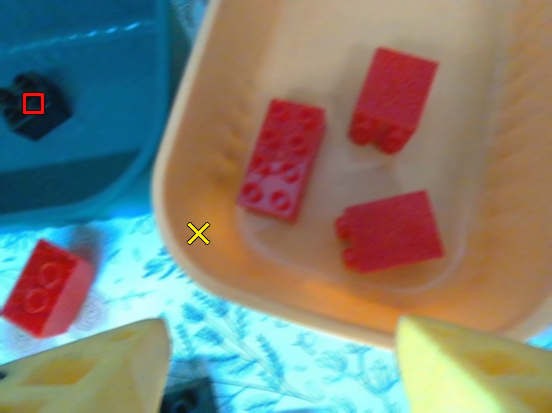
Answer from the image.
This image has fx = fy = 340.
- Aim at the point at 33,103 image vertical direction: Up.
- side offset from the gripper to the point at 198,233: 37 millimetres left.
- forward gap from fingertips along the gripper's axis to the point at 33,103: 152 millimetres.
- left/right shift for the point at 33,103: 157 millimetres left.
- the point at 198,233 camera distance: 154 millimetres.
